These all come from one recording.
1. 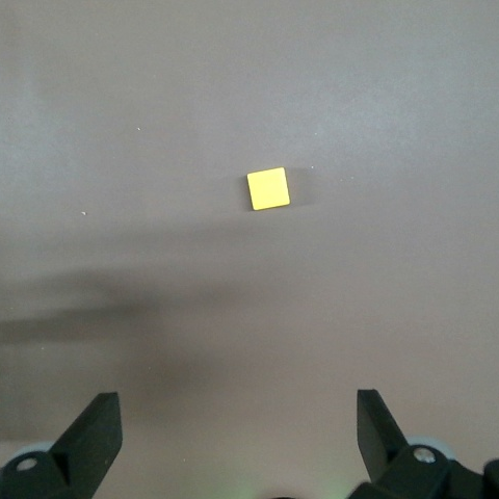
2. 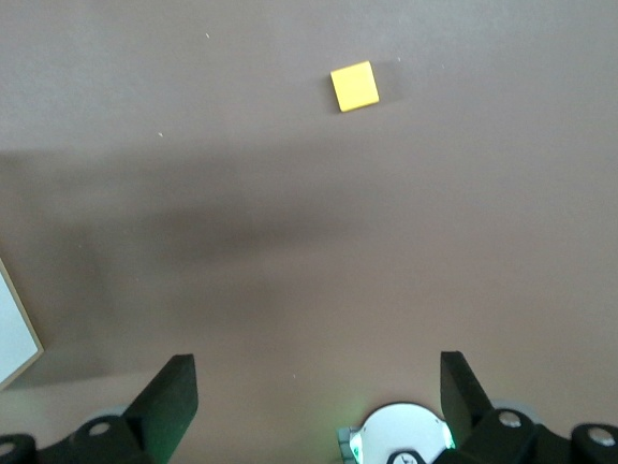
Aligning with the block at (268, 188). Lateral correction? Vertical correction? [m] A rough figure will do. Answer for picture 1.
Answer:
Right by 0.02 meters, up by 0.10 meters
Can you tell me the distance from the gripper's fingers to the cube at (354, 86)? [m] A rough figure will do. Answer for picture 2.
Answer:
Approx. 0.41 meters
